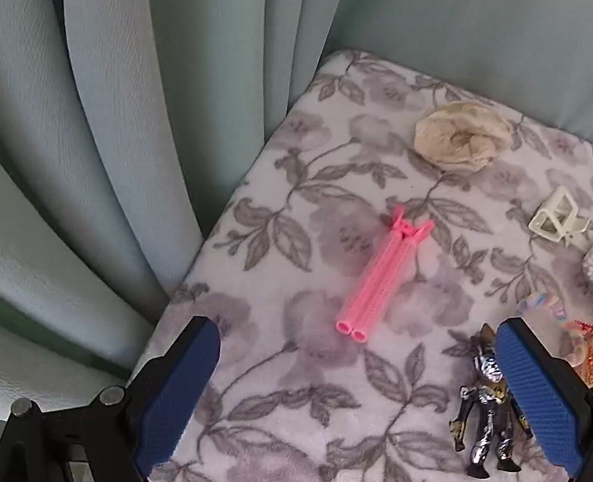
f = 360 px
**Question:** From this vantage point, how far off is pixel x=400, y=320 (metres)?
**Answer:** About 0.242 metres from the camera.

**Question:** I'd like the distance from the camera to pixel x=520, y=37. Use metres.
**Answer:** The depth is 0.282 metres.

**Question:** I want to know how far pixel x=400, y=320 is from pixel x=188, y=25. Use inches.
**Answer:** Just about 9.5 inches.

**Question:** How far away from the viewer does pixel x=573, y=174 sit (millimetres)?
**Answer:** Looks like 317 millimetres.

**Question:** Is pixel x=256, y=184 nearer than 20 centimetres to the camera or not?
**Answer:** No.

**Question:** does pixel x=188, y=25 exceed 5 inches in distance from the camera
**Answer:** Yes.

